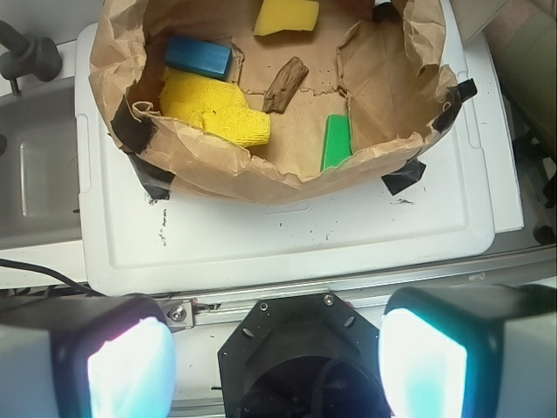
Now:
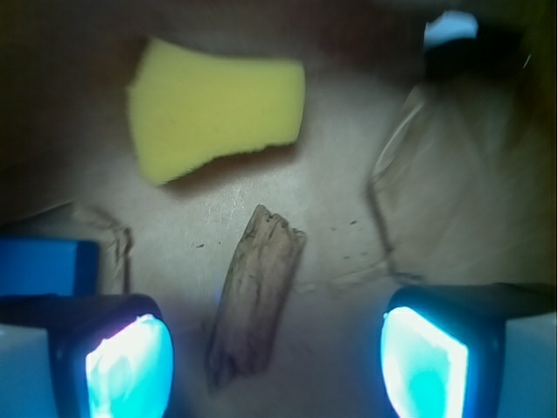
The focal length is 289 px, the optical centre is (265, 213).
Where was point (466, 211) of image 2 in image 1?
[374, 75]
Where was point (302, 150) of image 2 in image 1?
[315, 39]
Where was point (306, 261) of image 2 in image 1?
[307, 80]
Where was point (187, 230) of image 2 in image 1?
[265, 60]
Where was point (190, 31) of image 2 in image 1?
out of view
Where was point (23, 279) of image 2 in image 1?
[208, 56]
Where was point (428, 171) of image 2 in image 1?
[362, 56]
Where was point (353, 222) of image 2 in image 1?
[328, 71]
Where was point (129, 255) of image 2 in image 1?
[243, 63]
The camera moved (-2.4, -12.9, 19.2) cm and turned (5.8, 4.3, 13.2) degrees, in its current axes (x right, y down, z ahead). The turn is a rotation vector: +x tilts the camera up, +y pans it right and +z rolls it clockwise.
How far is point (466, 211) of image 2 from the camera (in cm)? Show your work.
In image 1: (374, 75)
Lens distortion: too large to triangulate
Depth by eye: about 11.3 cm
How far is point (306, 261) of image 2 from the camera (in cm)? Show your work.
In image 1: (307, 80)
Lens distortion: small
With the camera's turn undone = (307, 80) rotated by (-5.8, -4.3, -13.2) degrees = (257, 111)
Parallax in y = 111 - 261 = -150 px
Pixels from centre = 111 - 213 = -102 px
Depth = (focal length * move down - pixels from centre * move ahead) / parallax = (289 * (-12.9) - (-102) * 19.2) / (-150) = (-3728.1 - (-1958.4)) / (-150) = -1769.7 / (-150) = 11.8 cm
